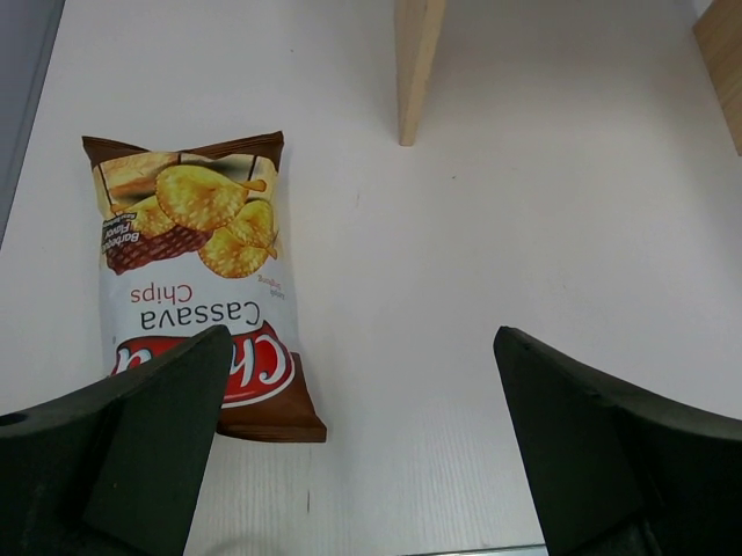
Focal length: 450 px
Ignoring sideways offset, the bag near x=191, y=249 is ahead of the fingertips along the gripper's axis by 15.7 cm.
The off-center distance of the bag near x=191, y=249 from the gripper centerline is 13.6 cm left.
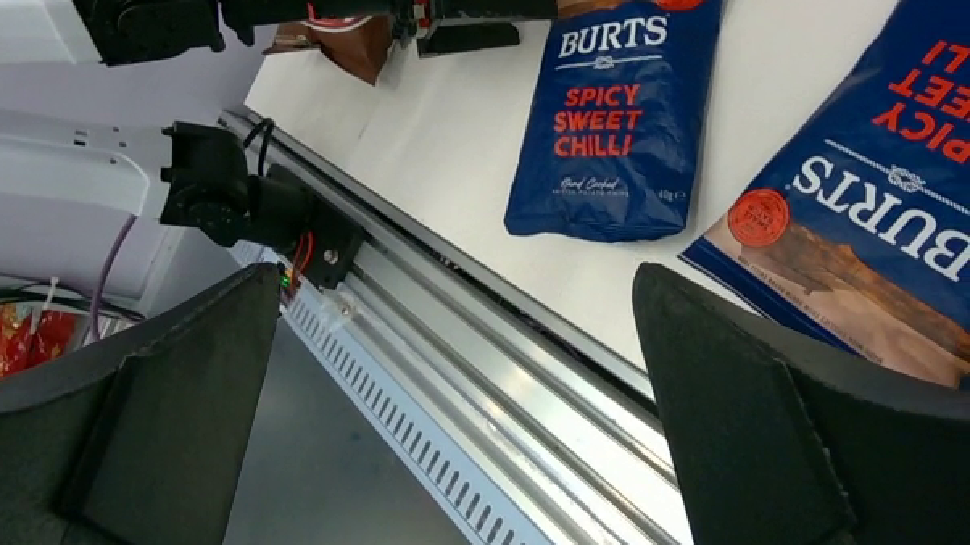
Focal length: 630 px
Ignoring sideways offset, the bag near x=613, y=129 is ahead of the fingertips along the gripper's axis by 19.7 cm.
The off-center distance of the bag near x=613, y=129 from the gripper centerline is 9.6 cm right.
